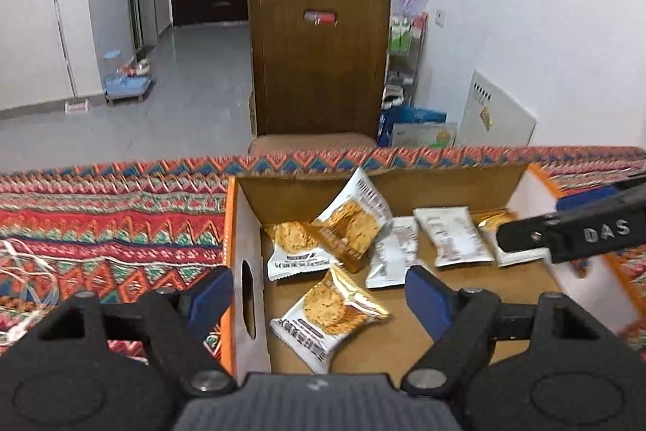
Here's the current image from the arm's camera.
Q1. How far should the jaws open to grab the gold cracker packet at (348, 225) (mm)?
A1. approximately 50 millimeters

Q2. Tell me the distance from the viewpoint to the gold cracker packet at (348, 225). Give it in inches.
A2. approximately 12.8 inches

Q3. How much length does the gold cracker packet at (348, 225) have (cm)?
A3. approximately 7.4 centimeters

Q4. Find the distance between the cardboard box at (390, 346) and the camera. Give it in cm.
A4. approximately 27.4 centimeters

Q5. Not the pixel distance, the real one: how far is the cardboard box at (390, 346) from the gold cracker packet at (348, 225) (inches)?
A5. approximately 4.4 inches

